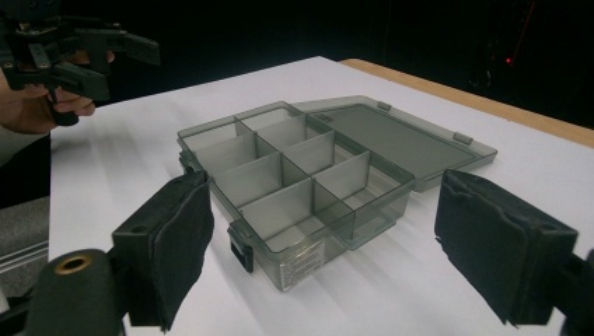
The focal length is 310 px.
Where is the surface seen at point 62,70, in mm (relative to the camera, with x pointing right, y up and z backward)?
(-197, 82, -255)

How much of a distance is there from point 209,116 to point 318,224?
0.857 ft

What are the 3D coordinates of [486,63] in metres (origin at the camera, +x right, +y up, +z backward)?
(0.987, 0.540, -1.567)

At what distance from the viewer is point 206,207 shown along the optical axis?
9.0cm

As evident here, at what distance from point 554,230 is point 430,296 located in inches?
6.30

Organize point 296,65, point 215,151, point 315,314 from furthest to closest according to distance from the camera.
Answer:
1. point 296,65
2. point 215,151
3. point 315,314

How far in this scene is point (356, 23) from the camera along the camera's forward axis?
127.1 cm

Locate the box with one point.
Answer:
(294, 182)

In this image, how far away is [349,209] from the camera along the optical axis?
0.212 metres

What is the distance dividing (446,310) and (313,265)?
0.088 meters

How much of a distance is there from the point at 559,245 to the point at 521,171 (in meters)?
0.299

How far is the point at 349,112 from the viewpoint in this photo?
16.40 inches

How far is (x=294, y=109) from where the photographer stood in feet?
1.154

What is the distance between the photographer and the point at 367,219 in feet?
0.709

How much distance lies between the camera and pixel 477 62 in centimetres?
153.5

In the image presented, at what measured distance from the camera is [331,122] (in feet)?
1.230

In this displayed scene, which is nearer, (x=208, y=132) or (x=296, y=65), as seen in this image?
(x=208, y=132)

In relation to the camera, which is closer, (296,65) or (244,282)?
(244,282)
